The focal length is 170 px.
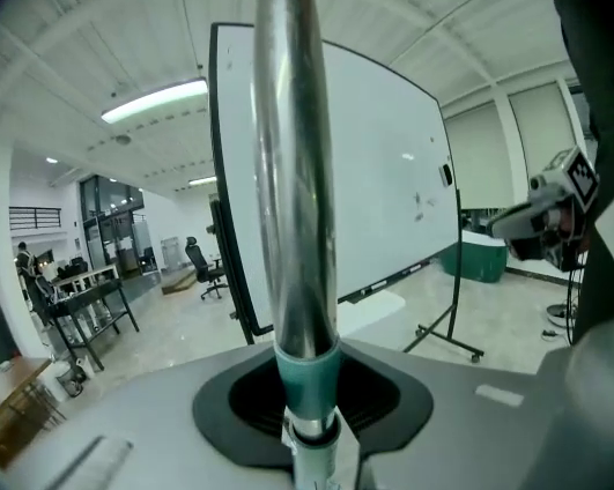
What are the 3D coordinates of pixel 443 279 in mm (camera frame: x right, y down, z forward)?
(1962, 470, 2095)

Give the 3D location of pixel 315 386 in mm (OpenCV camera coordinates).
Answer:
(4, 63, 63)

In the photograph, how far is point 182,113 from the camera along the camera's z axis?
5.742 feet

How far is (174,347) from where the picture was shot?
4.887 ft

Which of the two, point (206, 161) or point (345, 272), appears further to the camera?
point (206, 161)

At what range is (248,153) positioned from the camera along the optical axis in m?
0.356

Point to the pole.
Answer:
(295, 197)

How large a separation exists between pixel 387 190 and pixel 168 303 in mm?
4007

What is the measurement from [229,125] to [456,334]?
1885mm

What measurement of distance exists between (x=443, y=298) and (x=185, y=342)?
3.008 m

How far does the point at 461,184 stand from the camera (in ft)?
7.590

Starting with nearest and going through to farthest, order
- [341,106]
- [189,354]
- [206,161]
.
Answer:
[341,106] < [189,354] < [206,161]

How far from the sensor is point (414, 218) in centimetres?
62.1

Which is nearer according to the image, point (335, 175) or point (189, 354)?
point (335, 175)

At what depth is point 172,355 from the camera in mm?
1357

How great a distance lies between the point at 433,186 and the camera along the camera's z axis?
68.4cm

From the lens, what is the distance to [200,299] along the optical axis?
2.844m

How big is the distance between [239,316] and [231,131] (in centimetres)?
41.7
